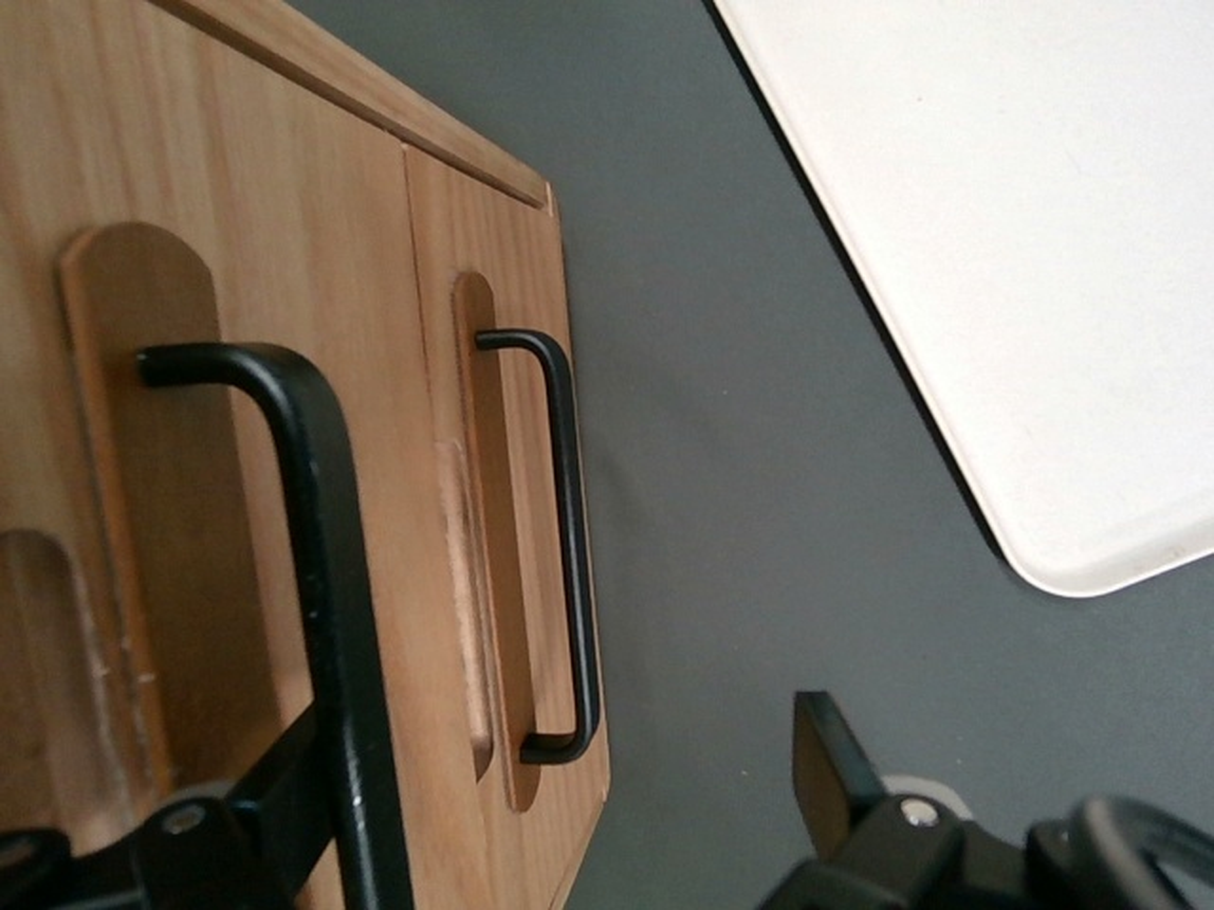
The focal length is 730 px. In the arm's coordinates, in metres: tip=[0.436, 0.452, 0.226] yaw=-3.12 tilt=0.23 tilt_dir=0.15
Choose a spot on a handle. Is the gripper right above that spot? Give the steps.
Handle: pixel (541, 747)
Where the gripper would land: (702, 483)
Offset right in the image ≈ -0.048 m
Offset up in the image ≈ -0.081 m
Image right, in the arm's axes = (cos(yaw), sin(yaw)) = (cos(-3.12), sin(-3.12)) = (-1.000, -0.022)
Image up, in the arm's axes = (-sin(yaw), cos(yaw)) = (0.022, -1.000)
Move = offset right · image right + offset up · image up = -0.048 · (-1.000, -0.022) + (-0.081) · (0.022, -1.000) = (0.046, 0.082) m
New position = tip + move = (0.436, 0.452) + (0.046, 0.082) = (0.482, 0.534) m
Length of the move = √(0.046² + 0.082²) = 0.094 m
Lined up (within 0.02 m)? 0.094 ≥ 0.02, so no
